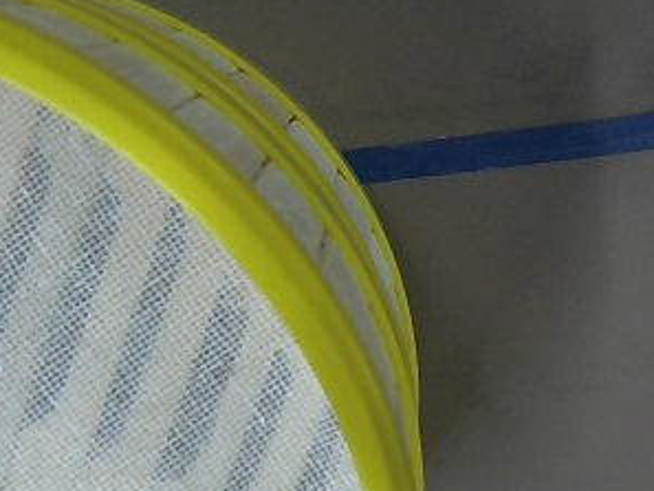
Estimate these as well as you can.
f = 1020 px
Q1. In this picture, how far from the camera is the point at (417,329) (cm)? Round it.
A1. Depth: 28 centimeters.

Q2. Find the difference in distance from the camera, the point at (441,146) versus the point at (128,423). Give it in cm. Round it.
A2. The point at (441,146) is 7 centimeters farther back.

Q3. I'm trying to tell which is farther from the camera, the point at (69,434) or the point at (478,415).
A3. The point at (478,415) is the farther one.

